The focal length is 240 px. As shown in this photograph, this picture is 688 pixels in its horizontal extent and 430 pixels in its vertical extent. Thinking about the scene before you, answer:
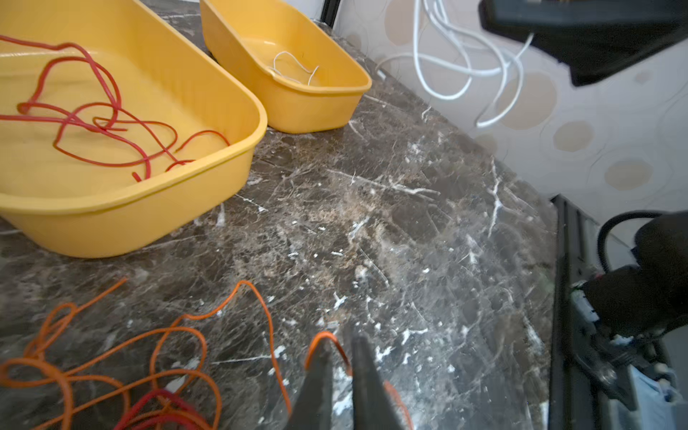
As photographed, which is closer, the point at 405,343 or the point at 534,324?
the point at 405,343

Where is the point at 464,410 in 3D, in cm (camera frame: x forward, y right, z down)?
(18.1, 9.3, 13.8)

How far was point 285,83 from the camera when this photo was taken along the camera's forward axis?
23.8 cm

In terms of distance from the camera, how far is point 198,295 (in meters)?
0.161

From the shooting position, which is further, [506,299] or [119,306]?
[506,299]

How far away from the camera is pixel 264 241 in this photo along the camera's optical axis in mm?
202

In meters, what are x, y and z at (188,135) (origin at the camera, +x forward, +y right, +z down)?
(0.232, -0.147, -0.071)

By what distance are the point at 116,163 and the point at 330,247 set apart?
18.3cm

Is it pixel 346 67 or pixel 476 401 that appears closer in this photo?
pixel 476 401

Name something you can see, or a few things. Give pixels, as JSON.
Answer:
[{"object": "red cable", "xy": [160, 393]}]

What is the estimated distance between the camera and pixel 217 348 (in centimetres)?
14.8

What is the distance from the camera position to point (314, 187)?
26.1cm

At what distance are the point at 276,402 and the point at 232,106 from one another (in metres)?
0.215

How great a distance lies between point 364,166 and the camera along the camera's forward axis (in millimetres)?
319

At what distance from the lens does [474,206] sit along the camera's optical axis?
0.362m

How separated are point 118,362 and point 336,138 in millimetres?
291

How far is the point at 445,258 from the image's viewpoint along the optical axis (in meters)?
0.271

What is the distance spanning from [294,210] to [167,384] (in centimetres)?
14.5
